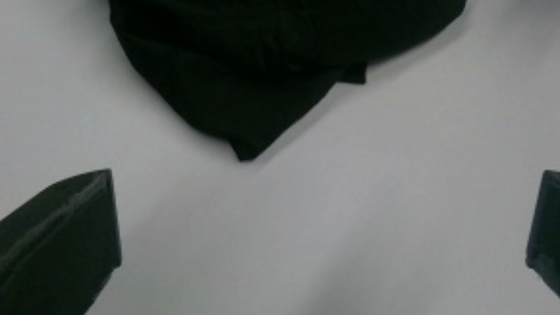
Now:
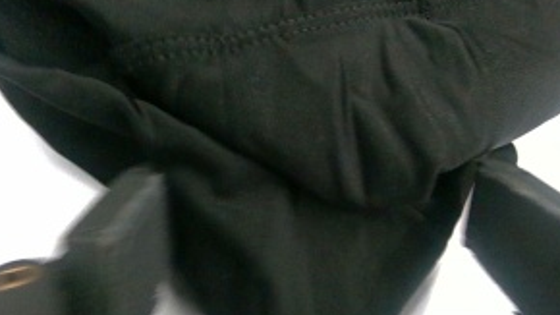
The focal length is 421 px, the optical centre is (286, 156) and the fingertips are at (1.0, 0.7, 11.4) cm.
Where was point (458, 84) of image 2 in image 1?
[306, 30]
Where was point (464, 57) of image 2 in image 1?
[309, 21]
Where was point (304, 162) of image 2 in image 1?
[242, 56]
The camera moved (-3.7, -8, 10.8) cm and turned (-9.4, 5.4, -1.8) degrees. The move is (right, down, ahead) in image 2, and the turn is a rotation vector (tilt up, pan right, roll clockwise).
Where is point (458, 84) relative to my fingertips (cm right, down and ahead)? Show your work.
Match in image 1: (306, 30)
Lens distortion: small
Without the rotation = (306, 30) rotated by (9.4, -5.4, 1.8) degrees = (272, -50)
Disparity in x = 272 - 458 = -186 px
Pixels from centre = 272 - 286 = -14 px
Depth = (focal length * move right - pixels from centre * move ahead) / disparity = (421 * (-3.7) - (-14) * 10.8) / (-186) = (-1557.7 - (-151.2)) / (-186) = -1406.5 / (-186) = 7.6 cm
Right of the camera = (x - centre x) * depth / focal length = (458 - 286) * 7.6 / 421 = 3.1 cm
Down from the camera = (y - centre y) * depth / focal length = (84 - 156) * 7.6 / 421 = -1.3 cm
From the fingertips = (right, down, depth) - fingertips = (3.1, -1.3, 7.6) - (1.0, 0.7, 11.4) = (2.1, -2.0, -3.8) cm
Between the fingers? no
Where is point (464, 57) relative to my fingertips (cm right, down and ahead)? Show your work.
Match in image 1: (309, 21)
Lens distortion: small
Without the rotation = (309, 21) rotated by (9.4, -5.4, 1.8) degrees = (275, -60)
Disparity in x = 275 - 464 = -189 px
Pixels from centre = 275 - 286 = -11 px
Depth = (focal length * move right - pixels from centre * move ahead) / disparity = (421 * (-3.7) - (-11) * 10.8) / (-189) = (-1557.7 - (-118.8)) / (-189) = -1438.9 / (-189) = 7.6 cm
Right of the camera = (x - centre x) * depth / focal length = (464 - 286) * 7.6 / 421 = 3.2 cm
Down from the camera = (y - centre y) * depth / focal length = (57 - 156) * 7.6 / 421 = -1.8 cm
From the fingertips = (right, down, depth) - fingertips = (3.2, -1.8, 7.6) - (1.0, 0.7, 11.4) = (2.2, -2.5, -3.8) cm
Between the fingers? no
